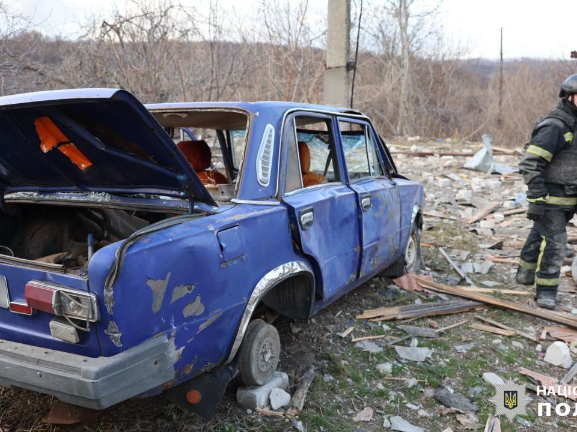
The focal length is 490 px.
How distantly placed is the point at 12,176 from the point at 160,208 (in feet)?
4.05

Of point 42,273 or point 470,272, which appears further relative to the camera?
point 470,272

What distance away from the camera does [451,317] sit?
4.42 metres

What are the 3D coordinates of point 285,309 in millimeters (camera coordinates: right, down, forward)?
(-22, 625, 3256)

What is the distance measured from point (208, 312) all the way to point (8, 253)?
5.74ft

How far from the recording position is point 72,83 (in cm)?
841

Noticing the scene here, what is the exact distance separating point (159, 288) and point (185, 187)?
0.65m

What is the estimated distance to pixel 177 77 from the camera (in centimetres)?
922

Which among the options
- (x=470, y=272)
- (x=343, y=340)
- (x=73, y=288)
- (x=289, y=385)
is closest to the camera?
(x=73, y=288)

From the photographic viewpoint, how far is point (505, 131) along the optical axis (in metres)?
18.8

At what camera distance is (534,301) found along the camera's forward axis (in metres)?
4.90

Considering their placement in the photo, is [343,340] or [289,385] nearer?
[289,385]

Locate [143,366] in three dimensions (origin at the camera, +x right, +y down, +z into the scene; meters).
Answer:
(-0.61, 0.63, 2.03)

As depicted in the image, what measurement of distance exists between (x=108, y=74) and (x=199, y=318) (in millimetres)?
7646

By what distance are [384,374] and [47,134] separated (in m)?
2.64

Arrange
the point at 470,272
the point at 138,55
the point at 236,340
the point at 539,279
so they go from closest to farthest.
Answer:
the point at 236,340
the point at 539,279
the point at 470,272
the point at 138,55

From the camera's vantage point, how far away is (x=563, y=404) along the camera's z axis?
126 inches

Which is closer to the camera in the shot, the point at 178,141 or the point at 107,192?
the point at 107,192

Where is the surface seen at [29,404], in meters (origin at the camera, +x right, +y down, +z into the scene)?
(-1.53, 1.12, 2.87)

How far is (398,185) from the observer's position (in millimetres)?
4556

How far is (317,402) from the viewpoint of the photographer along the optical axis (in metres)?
3.03

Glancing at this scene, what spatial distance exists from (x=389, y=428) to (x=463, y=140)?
601 inches

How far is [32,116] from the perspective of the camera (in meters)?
2.54
